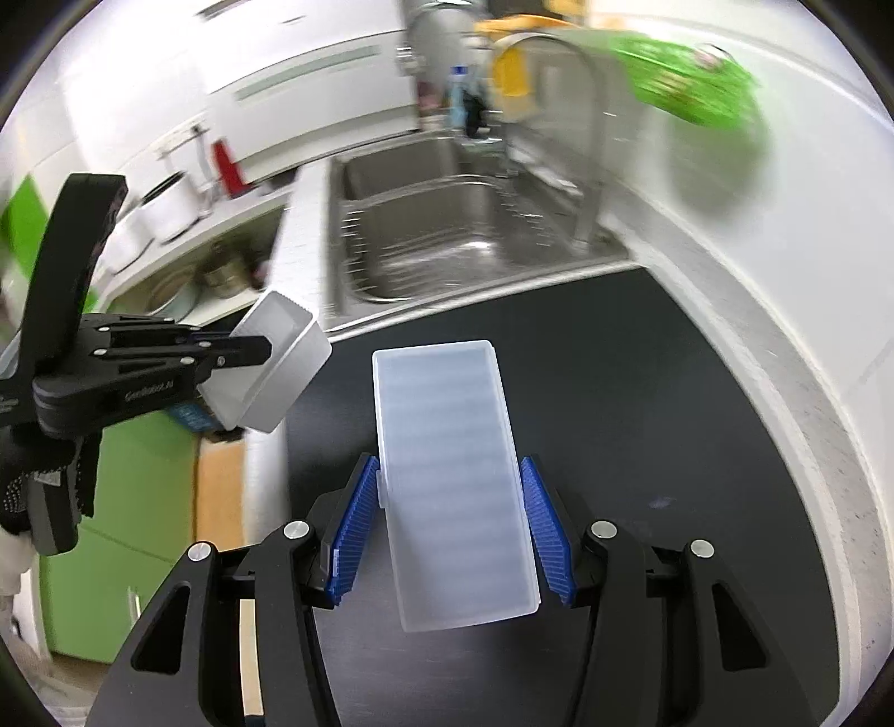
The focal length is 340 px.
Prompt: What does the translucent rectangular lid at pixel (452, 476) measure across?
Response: Approximately 4.9cm.

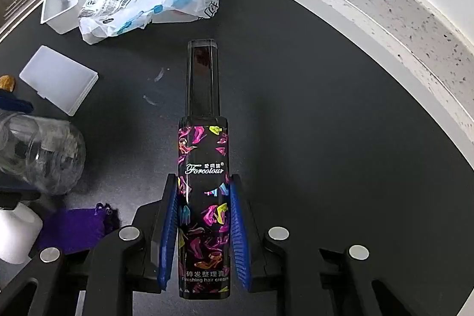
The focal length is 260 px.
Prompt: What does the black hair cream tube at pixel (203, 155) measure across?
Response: Approximately 2.2cm.

